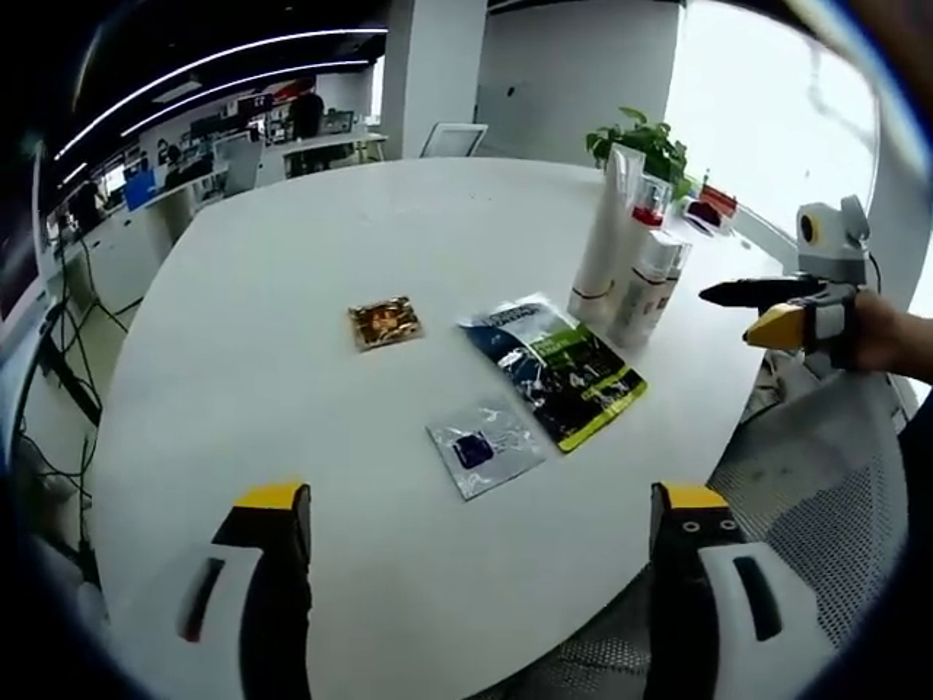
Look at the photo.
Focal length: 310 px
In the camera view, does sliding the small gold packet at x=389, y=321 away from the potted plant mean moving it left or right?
Left.

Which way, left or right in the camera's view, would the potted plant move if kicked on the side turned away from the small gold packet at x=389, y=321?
Left.

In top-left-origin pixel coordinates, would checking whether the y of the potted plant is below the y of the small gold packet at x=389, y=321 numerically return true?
Yes.

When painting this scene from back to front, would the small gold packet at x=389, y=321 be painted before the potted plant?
No.

